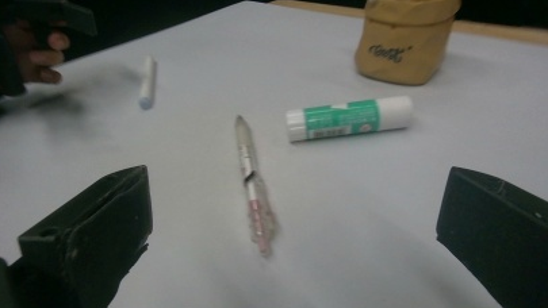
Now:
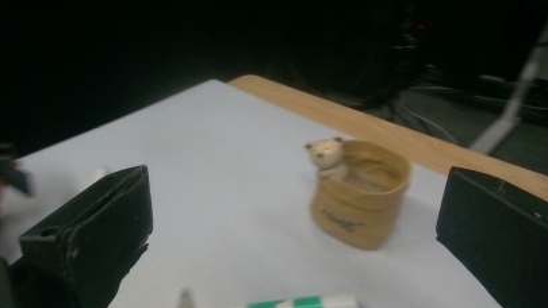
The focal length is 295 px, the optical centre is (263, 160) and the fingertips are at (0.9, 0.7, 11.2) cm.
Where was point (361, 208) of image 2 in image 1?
[411, 26]
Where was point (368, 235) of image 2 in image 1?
[417, 63]
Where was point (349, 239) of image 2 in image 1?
[396, 75]
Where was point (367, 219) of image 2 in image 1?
[416, 40]
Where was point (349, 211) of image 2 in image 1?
[398, 35]
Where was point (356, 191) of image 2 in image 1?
[406, 3]
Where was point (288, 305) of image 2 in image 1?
[343, 106]
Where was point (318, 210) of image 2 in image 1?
[365, 51]
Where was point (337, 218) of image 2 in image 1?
[384, 49]
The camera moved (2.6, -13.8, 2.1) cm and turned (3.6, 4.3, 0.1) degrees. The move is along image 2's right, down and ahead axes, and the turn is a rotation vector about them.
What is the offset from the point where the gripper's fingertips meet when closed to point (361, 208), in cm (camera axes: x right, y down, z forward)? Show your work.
Same point in image 1: (411, 26)
Lens distortion: small
With the camera's turn undone = (411, 26) rotated by (-3.6, -4.3, -0.1) degrees = (381, 52)
Disparity in y = 52 − 208 = -156 px
Pixels from centre = 52 − 160 = -108 px
Depth = (focal length × move down − pixels from centre × move ahead) ÷ disparity = (295 × (-13.8) − (-108) × 2.1) ÷ (-156) = (-4071 − (-226.8)) ÷ (-156) = -3844.2 ÷ (-156) = 24.6 cm
Right of the camera = (x − centre x) × depth ÷ focal length = (361 − 263) × 24.6 ÷ 295 = 8.2 cm
Down from the camera = (y − centre y) × depth ÷ focal length = (208 − 160) × 24.6 ÷ 295 = 4.0 cm
From the fingertips = (right, down, depth) − fingertips = (8.2, 4.0, 24.6) − (0.9, 0.7, 11.2) = (7.3, 3.3, 13.4) cm
Is that point where the fingertips would close? no
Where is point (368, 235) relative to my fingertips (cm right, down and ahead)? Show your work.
Same point in image 1: (417, 63)
Lens distortion: small
With the camera's turn undone = (417, 63) rotated by (-3.6, -4.3, -0.1) degrees = (387, 86)
Disparity in y = 86 − 235 = -149 px
Pixels from centre = 86 − 160 = -74 px
Depth = (focal length × move down − pixels from centre × move ahead) ÷ disparity = (295 × (-13.8) − (-74) × 2.1) ÷ (-149) = (-4071 − (-155.4)) ÷ (-149) = -3915.6 ÷ (-149) = 26.3 cm
Right of the camera = (x − centre x) × depth ÷ focal length = (368 − 263) × 26.3 ÷ 295 = 9.4 cm
Down from the camera = (y − centre y) × depth ÷ focal length = (235 − 160) × 26.3 ÷ 295 = 6.7 cm
From the fingertips = (right, down, depth) − fingertips = (9.4, 6.7, 26.3) − (0.9, 0.7, 11.2) = (8.5, 6.0, 15.1) cm
Is that point where the fingertips would close? no
